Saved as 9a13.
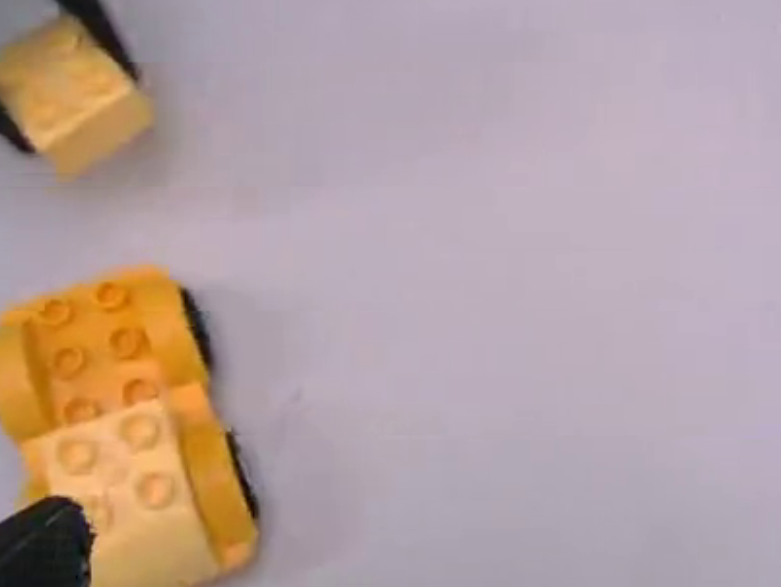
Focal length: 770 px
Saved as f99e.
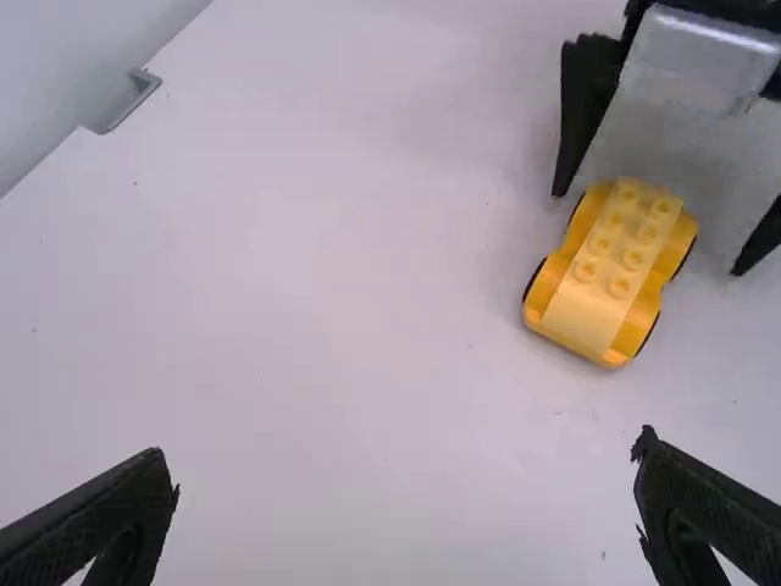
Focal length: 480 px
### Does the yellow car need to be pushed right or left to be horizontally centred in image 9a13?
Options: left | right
right

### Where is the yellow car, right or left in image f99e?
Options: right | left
right

